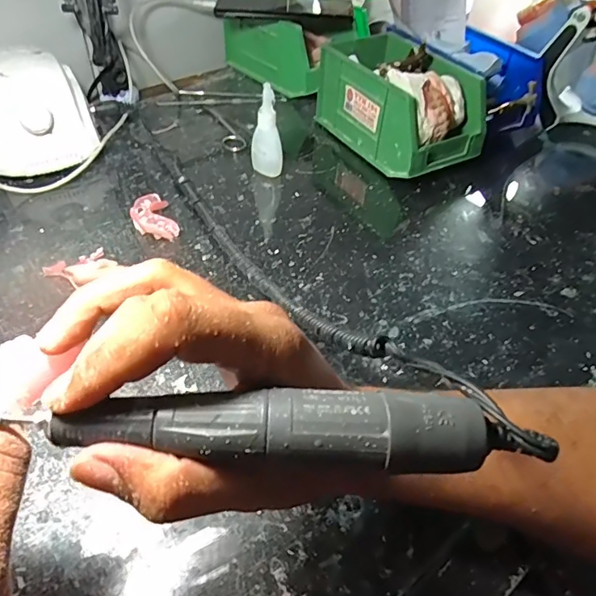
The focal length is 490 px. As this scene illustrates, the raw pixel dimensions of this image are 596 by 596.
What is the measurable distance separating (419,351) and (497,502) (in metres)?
0.136

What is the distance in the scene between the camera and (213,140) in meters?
0.541

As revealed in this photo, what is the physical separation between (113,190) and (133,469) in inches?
14.75

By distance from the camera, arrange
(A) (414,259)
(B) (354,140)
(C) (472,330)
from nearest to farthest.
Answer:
(C) (472,330) → (A) (414,259) → (B) (354,140)

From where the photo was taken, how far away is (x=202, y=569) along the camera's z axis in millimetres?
246

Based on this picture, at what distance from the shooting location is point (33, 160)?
46.0 cm

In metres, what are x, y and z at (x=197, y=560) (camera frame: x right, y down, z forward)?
(-0.051, 0.133, 0.248)

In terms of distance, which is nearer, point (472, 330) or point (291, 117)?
point (472, 330)

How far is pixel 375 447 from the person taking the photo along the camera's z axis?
15.8 cm

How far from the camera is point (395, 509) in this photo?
0.267 m

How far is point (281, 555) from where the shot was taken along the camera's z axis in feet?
0.824

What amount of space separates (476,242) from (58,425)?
1.243 feet

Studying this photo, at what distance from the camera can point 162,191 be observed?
0.470 meters

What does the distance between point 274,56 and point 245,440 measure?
1.887ft

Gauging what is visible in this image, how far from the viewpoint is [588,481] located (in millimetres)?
222

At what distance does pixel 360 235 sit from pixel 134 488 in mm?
325

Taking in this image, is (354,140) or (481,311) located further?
(354,140)

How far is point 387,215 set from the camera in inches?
18.12

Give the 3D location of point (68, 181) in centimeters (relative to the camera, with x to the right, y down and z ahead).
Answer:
(-22.1, -11.2, 47.2)

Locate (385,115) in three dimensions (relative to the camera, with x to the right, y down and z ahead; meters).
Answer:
(0.086, -0.180, 0.482)

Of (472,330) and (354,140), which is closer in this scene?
(472,330)

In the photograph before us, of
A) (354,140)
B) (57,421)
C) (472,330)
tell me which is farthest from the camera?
(354,140)

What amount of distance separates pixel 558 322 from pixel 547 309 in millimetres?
13
